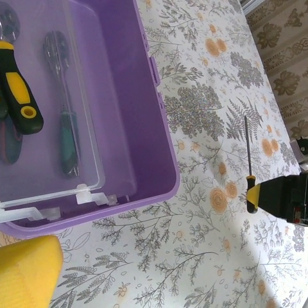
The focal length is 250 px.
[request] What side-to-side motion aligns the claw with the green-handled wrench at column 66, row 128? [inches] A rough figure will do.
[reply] It's 4 inches to the left.
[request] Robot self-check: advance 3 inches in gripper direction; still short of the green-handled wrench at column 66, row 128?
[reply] Yes.
